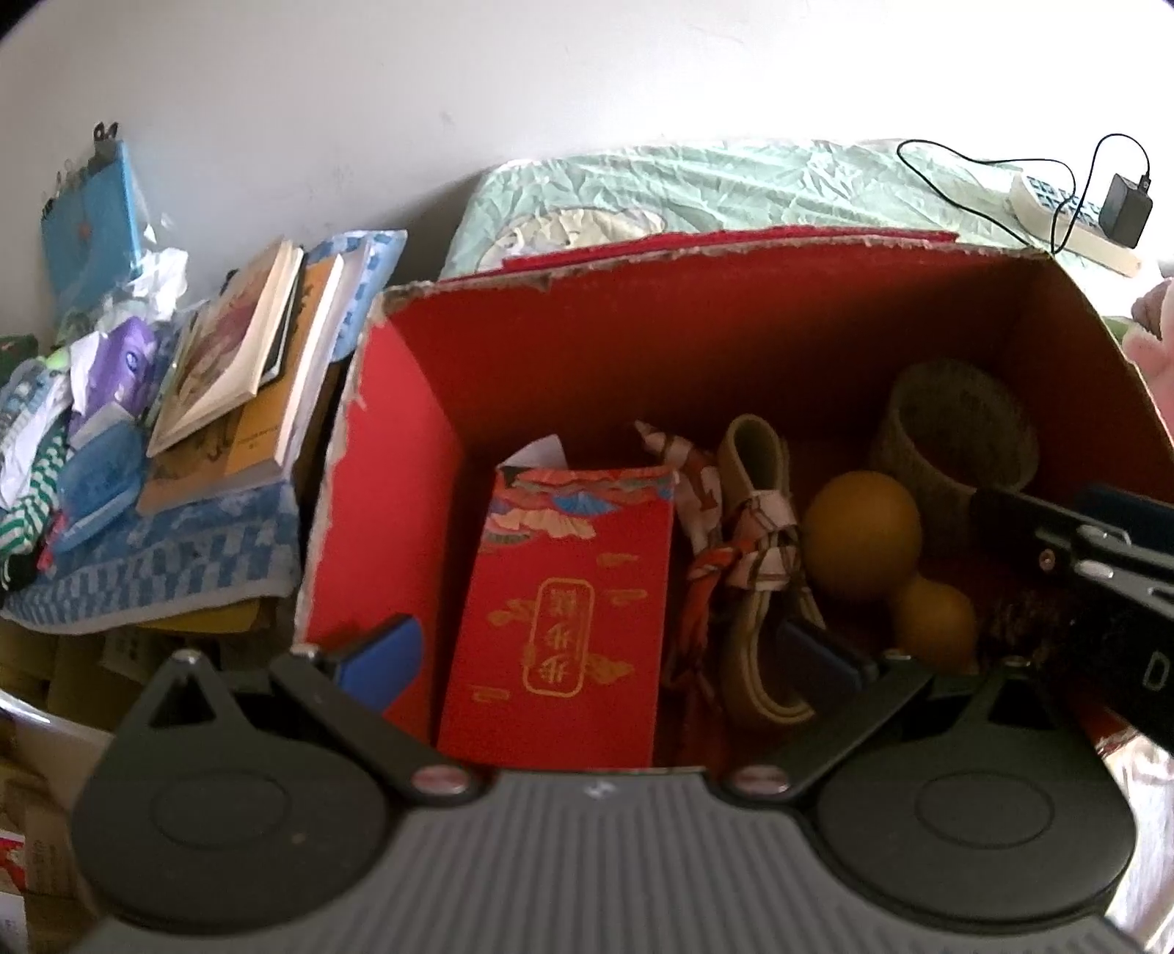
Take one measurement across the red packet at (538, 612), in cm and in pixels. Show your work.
Actual size ≈ 7.7 cm
Endpoints: (465, 606), (663, 624)
Apparent size = √((663 − 465)² + (624 − 606)²) = 199 px
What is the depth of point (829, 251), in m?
0.177
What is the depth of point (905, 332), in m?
0.211
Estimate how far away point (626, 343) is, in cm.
21.5
